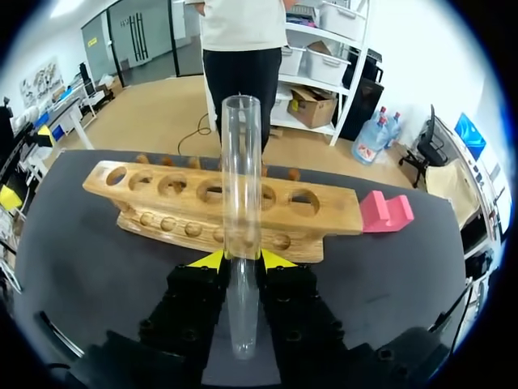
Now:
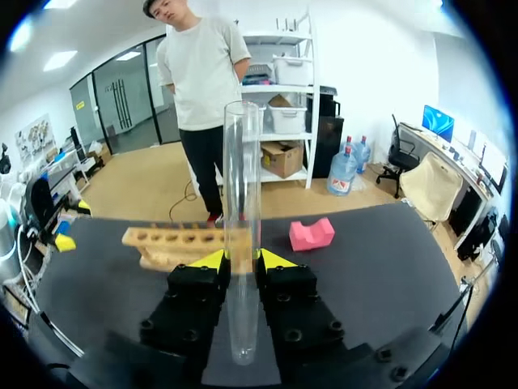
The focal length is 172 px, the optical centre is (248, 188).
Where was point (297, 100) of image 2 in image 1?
[338, 53]
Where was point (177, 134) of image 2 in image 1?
[198, 67]
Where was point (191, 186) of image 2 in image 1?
[206, 120]
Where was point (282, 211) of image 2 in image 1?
[301, 162]
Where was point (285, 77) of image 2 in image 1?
[332, 25]
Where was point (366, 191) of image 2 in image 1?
[388, 168]
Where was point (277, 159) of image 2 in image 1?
[306, 106]
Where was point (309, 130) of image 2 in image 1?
[347, 87]
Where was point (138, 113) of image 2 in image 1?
[156, 45]
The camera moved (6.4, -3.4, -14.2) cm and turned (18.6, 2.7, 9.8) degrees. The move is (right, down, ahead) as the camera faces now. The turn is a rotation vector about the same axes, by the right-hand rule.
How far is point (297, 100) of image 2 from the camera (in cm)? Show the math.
In image 1: (338, 53)
Lens distortion: too large to triangulate
Depth ≈ 160.6 cm
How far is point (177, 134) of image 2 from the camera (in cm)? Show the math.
In image 1: (198, 67)
Lens distortion: too large to triangulate
Depth ≈ 312.1 cm
